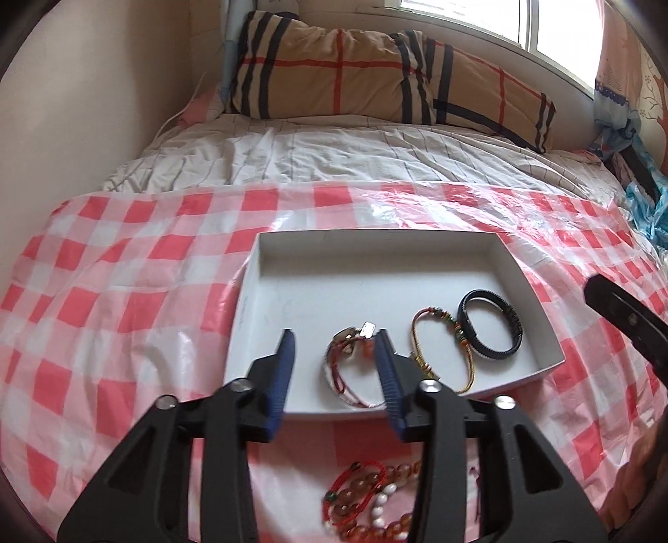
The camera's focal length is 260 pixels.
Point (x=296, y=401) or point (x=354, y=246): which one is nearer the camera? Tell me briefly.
Closer: point (x=296, y=401)
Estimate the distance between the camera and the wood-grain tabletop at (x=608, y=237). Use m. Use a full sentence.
I can't answer that: there isn't a wood-grain tabletop in the photo.
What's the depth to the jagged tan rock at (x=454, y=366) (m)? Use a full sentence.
I'd need a view that shows the jagged tan rock, and this one doesn't.
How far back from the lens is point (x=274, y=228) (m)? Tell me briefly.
0.333 m or so.
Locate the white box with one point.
(x=376, y=251)
